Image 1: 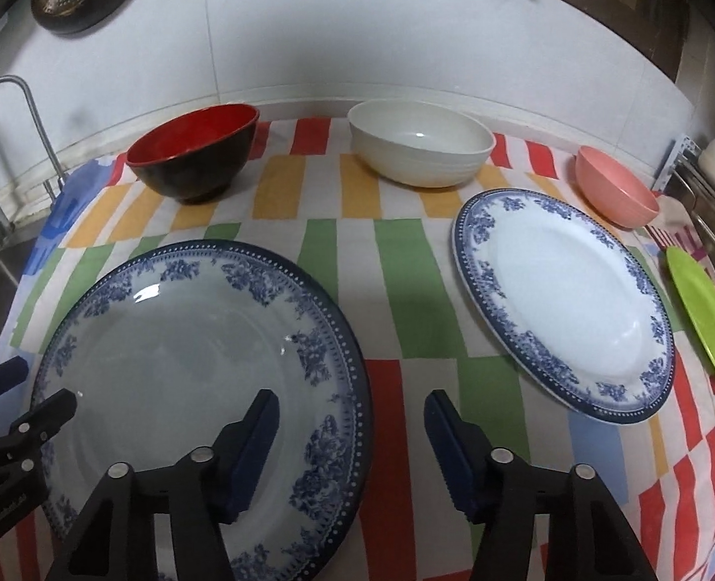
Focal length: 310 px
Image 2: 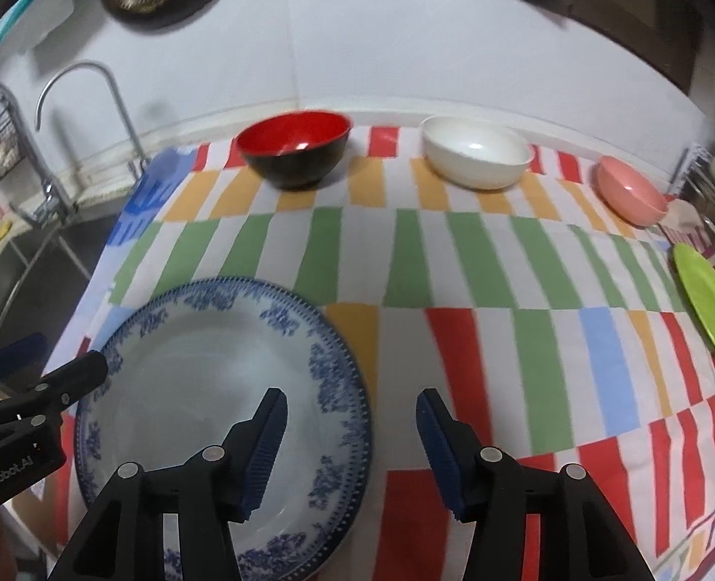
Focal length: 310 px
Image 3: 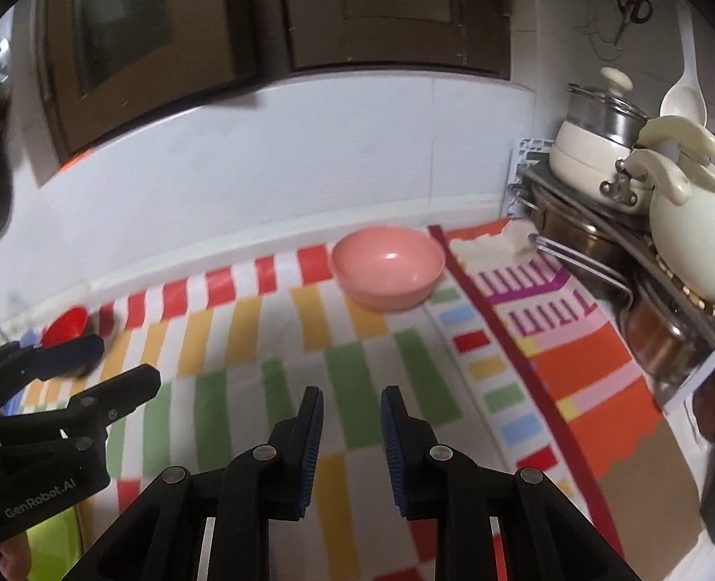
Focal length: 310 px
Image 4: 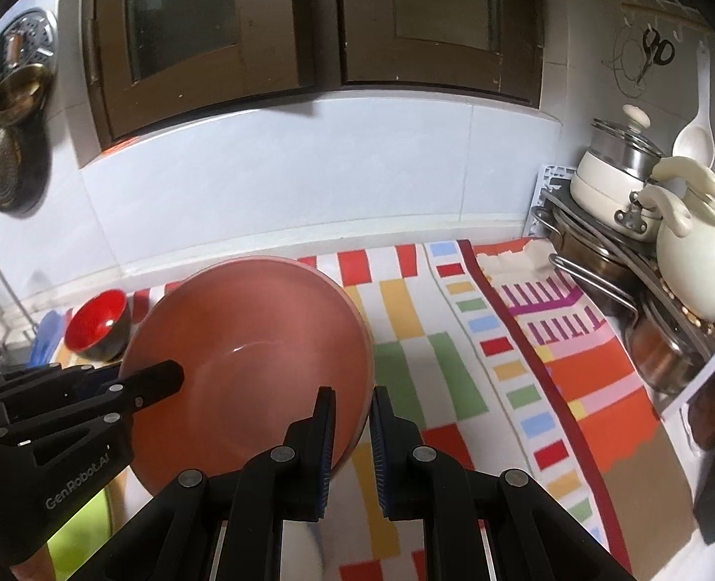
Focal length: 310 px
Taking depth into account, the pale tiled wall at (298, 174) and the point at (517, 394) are 0.356 m apart.
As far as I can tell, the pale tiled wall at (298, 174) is 0.363 m from the camera.
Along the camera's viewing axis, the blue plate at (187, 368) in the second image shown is 0.167 m out.
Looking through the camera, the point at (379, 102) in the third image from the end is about 0.341 m away.
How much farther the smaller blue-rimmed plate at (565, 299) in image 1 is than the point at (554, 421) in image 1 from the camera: 0.048 m.
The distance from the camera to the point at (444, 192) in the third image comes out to 0.408 m.
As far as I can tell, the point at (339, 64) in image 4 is 0.325 m from the camera.
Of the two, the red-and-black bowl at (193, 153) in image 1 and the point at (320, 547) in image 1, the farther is the red-and-black bowl at (193, 153) in image 1.
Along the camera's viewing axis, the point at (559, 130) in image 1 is 0.296 m out.
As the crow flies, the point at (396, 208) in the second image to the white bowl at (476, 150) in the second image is 0.143 m.
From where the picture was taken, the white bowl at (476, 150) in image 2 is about 0.308 m away.
